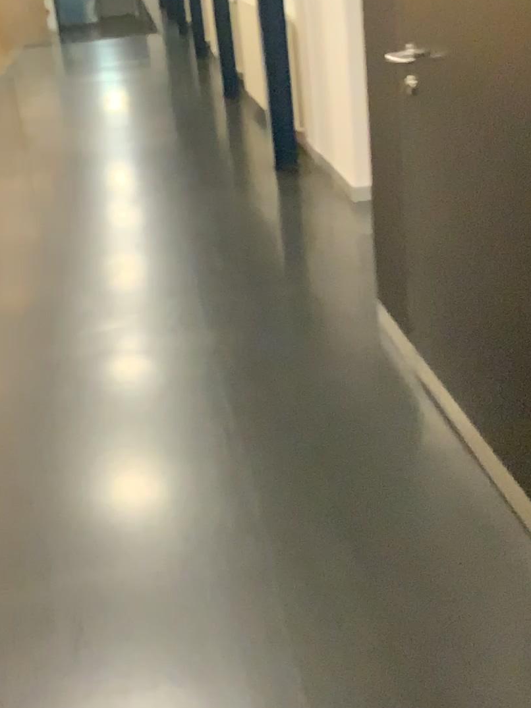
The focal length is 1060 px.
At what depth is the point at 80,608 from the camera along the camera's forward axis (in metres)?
2.43

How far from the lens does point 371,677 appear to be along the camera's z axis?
6.90 ft

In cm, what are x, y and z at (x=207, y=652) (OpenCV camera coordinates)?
(-12, 63, 223)

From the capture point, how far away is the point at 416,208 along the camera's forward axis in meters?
3.12

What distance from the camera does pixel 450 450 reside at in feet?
9.77

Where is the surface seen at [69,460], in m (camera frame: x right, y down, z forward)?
(-0.58, 0.31, 3.15)

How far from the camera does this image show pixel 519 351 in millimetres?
2455

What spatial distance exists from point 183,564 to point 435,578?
61 cm

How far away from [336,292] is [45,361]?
119 cm

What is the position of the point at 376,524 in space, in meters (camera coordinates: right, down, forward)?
(0.28, 0.43, 2.65)

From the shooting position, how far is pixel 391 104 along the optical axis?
323cm

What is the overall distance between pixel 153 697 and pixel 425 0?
72.8 inches

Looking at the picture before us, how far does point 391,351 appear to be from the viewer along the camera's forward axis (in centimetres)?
368

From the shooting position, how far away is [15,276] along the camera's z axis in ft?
16.2

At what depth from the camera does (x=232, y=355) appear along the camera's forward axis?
12.3 ft
